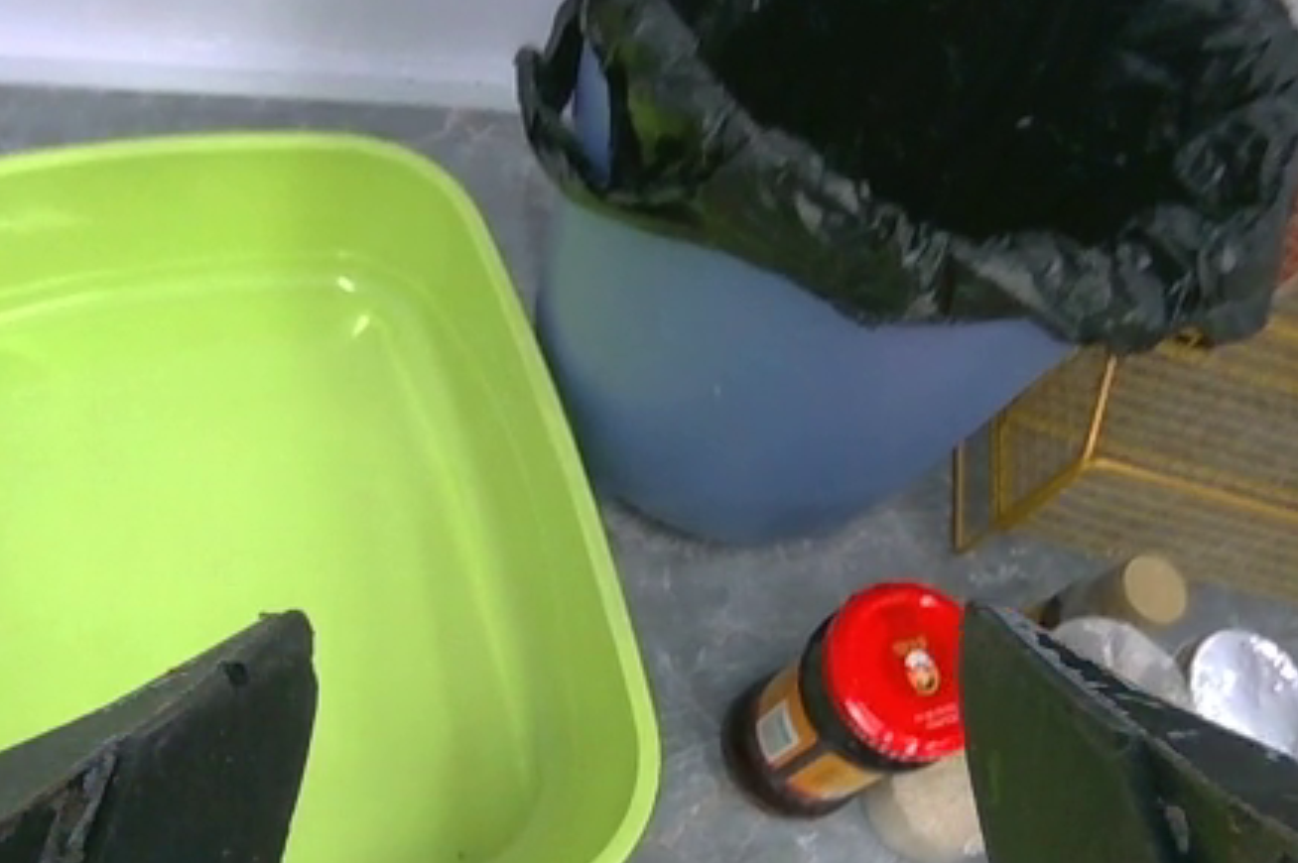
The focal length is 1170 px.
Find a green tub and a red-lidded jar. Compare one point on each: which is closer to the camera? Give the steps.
Green tub: at (132, 397), depth: about 52.8 cm
Red-lidded jar: at (864, 709), depth: about 40.9 cm
Compare the depths: 40.9 < 52.8
Closer: red-lidded jar
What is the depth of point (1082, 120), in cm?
46.5
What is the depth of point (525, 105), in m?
0.423
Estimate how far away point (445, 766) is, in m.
0.495
